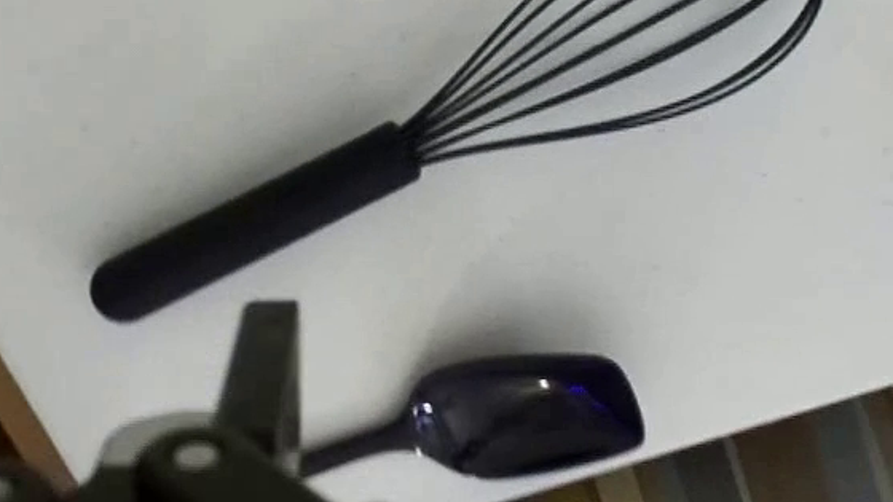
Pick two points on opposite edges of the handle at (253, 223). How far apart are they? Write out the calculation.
Real span ≈ 12.4 cm
Edge pixels: (95, 302), (414, 145)
Apparent span = √((414 - 95)² + (302 - 145)²) = 356 px
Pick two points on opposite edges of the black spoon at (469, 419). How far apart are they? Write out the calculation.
Real span ≈ 4.4 cm
Edge pixels: (465, 361), (474, 476)
Apparent span = √((474 - 465)² + (476 - 361)²) = 115 px
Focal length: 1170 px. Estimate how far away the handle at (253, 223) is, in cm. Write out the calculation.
Distance = focal length · real span / apparent span = 1170 · 12.4 / 356 = 40.8 cm
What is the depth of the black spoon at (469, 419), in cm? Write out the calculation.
Distance = focal length · real span / apparent span = 1170 · 4.4 / 115 = 44.8 cm
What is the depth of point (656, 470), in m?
0.515
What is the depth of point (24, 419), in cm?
47.2
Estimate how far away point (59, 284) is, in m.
0.421
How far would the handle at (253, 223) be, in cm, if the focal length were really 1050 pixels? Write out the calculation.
Distance = focal length · real span / apparent span = 1050 · 12.4 / 356 = 36.6 cm
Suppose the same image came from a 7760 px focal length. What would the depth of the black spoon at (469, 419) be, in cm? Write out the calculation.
Distance = focal length · real span / apparent span = 7760 · 4.4 / 115 = 296.9 cm
